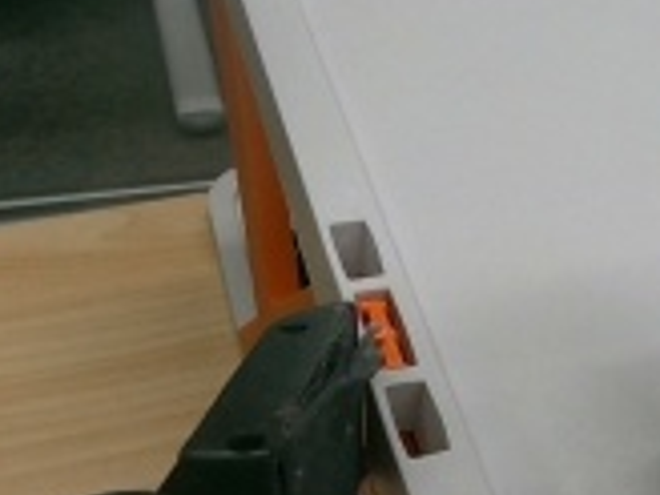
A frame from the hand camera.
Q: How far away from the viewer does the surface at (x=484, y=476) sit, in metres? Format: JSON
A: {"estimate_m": 0.093}
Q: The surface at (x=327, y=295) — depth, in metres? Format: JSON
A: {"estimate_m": 0.114}
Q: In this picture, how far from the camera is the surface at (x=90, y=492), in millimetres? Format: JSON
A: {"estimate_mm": 279}
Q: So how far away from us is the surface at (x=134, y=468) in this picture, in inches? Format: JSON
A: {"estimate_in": 11.2}
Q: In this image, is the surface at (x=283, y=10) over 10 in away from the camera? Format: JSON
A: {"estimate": false}
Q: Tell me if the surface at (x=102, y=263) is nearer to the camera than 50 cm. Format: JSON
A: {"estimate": true}
